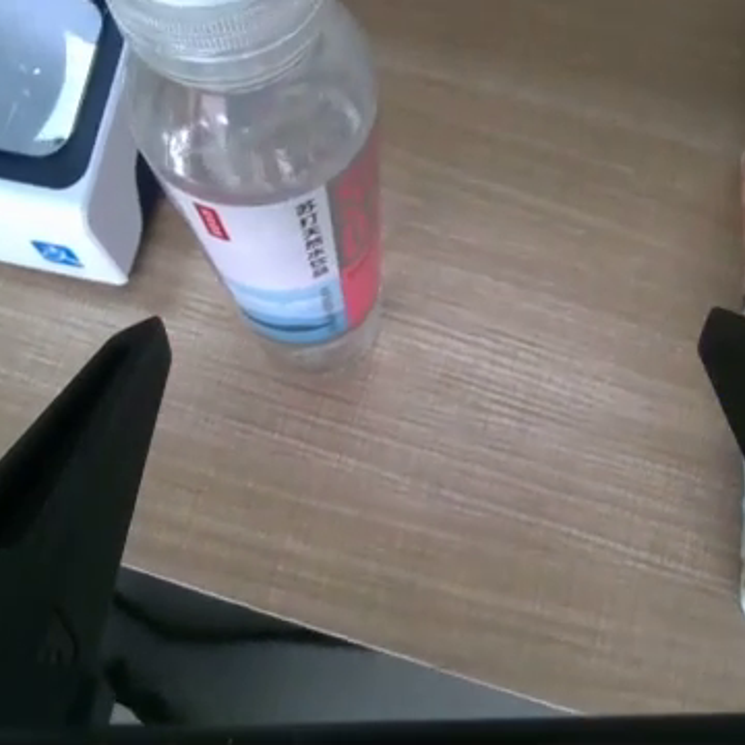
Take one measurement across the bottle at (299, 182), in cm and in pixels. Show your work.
Actual span ≈ 5.1 cm
Edge pixels: (165, 186), (378, 181)
Span in pixels = √((378 − 165)² + (186 − 181)²) = 213 px
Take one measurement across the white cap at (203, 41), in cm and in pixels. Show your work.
Actual span ≈ 3.1 cm
Edge pixels: (129, 41), (309, 41)
Span in pixels = 309 − 129 = 180 px
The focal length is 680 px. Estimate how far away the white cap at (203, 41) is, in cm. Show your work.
Depth = focal length × actual span ÷ span in pixels = 680 × 3.1 ÷ 180 = 11.7 cm
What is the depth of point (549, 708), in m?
0.264
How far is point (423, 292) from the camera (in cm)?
30.2
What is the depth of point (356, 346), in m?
0.275
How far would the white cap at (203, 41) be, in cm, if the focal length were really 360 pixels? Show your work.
Depth = focal length × actual span ÷ span in pixels = 360 × 3.1 ÷ 180 = 6.2 cm
